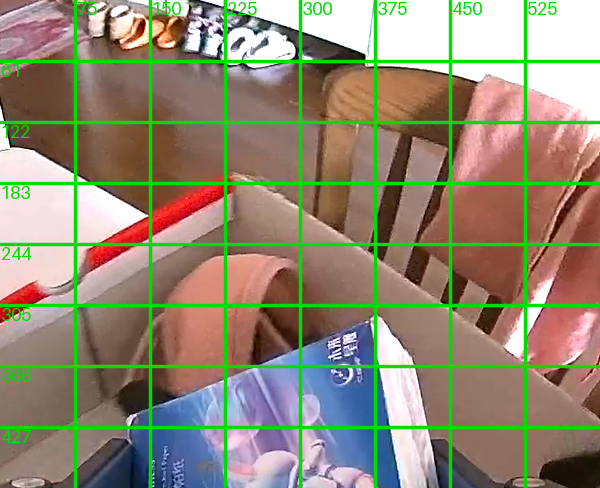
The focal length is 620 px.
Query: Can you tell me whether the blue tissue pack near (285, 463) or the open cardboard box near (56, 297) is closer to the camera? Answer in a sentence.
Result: I'd say the blue tissue pack.
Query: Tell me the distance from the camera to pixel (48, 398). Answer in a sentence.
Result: It's roughly 11.8 inches from the lens.
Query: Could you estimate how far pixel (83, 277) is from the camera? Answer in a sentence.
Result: I'd say 10.9 inches.
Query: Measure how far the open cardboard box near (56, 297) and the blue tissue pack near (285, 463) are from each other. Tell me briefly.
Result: About 7.4 inches apart.
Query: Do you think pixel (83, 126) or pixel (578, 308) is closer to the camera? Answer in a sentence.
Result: Pixel (578, 308) is nearer.
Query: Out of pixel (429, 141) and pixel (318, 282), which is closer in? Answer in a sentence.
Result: Pixel (318, 282) is in front.
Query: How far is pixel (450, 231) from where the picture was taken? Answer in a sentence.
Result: I'd estimate 25.6 inches.
